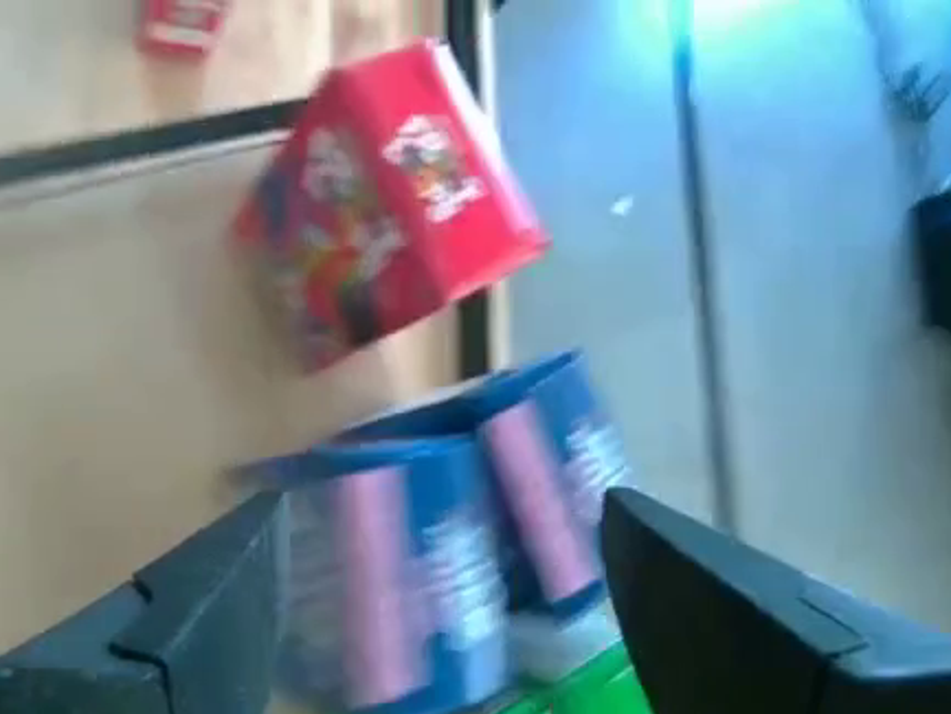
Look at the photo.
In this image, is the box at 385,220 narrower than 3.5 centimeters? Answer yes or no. No
